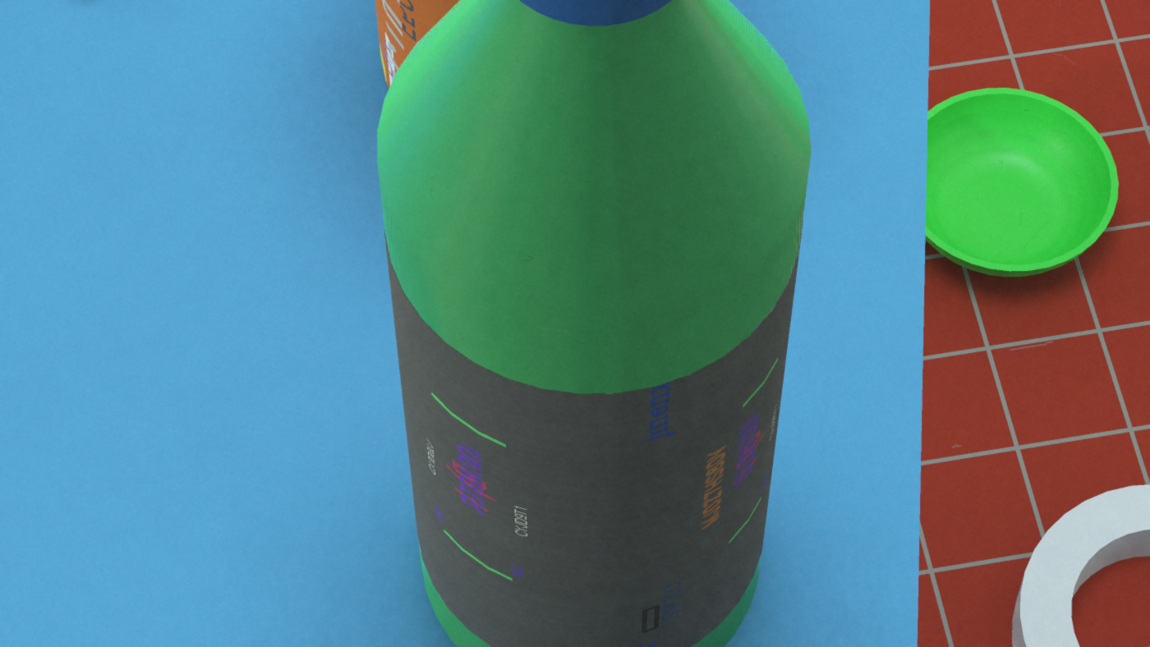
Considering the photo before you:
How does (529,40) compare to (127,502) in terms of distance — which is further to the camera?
(127,502)

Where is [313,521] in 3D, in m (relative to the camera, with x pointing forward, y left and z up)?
(0.576, 0.053, -0.040)

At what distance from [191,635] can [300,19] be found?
0.152 metres

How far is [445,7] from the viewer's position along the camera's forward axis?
22.39 inches

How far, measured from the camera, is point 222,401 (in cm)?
59.0

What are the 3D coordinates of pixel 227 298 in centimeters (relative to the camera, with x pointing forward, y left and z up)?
(60.3, 7.4, 0.5)

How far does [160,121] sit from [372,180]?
0.050 meters

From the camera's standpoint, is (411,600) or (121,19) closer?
(411,600)

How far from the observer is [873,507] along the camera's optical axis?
0.578 meters

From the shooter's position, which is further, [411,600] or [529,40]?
[411,600]

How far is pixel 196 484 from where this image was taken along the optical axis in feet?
1.904

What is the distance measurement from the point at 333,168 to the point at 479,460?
0.510 ft

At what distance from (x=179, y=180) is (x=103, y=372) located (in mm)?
50

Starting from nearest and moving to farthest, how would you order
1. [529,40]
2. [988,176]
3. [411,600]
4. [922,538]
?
[529,40], [411,600], [922,538], [988,176]

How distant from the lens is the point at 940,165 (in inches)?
47.86

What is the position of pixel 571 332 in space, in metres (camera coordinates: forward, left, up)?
(0.433, 0.001, -0.001)

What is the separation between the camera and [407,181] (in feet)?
1.435

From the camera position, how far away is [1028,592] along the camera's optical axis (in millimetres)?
1096

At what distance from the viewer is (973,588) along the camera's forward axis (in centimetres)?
112.3

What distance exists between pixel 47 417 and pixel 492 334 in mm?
177

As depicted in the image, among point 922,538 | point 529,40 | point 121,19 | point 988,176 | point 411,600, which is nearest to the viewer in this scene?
point 529,40

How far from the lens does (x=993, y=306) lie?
119.0 cm

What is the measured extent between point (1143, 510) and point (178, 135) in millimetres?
590
